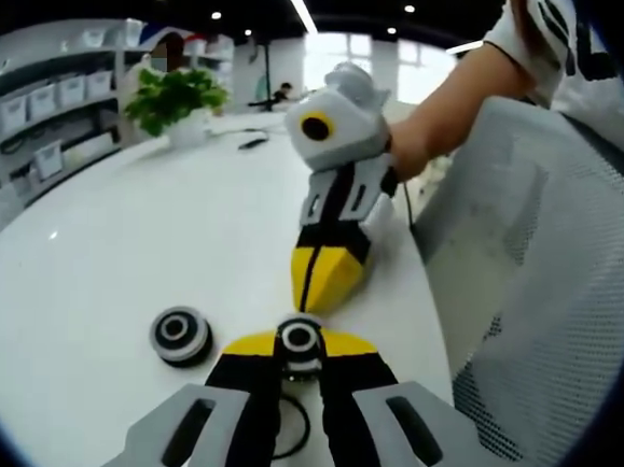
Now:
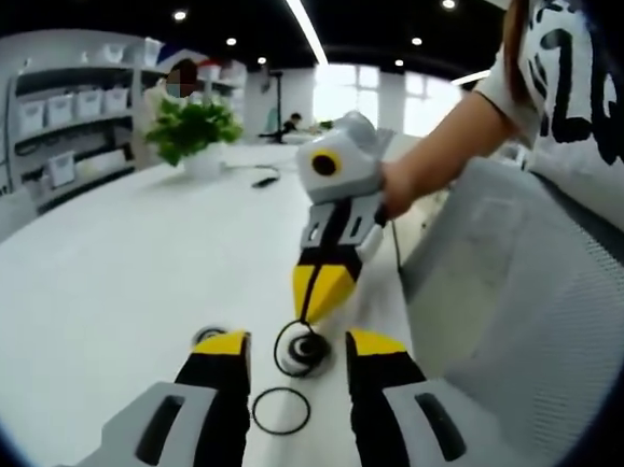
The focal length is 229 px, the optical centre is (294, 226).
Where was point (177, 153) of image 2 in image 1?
[159, 123]
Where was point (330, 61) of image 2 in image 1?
[320, 31]
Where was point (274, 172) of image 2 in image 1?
[262, 134]
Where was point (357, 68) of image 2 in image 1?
[348, 36]
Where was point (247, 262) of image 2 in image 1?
[229, 226]
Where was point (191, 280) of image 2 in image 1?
[164, 252]
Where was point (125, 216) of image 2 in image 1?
[104, 193]
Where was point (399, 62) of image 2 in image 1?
[391, 30]
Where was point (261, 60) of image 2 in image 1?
[247, 32]
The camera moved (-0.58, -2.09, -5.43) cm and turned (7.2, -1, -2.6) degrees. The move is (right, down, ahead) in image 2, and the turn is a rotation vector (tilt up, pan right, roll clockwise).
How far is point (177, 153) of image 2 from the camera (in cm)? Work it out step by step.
Same point in image 1: (159, 123)
Lens distortion: too large to triangulate
Depth by eye ~ 68.4 cm
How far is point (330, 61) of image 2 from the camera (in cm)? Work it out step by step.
Same point in image 1: (320, 31)
Lens distortion: too large to triangulate
Depth by eye ~ 393.1 cm
